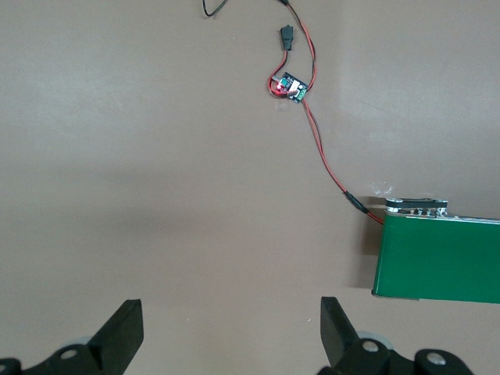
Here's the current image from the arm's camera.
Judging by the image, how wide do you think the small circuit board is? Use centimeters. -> 3.4
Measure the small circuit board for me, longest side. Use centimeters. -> 5.1
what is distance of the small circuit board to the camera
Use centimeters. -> 53.3
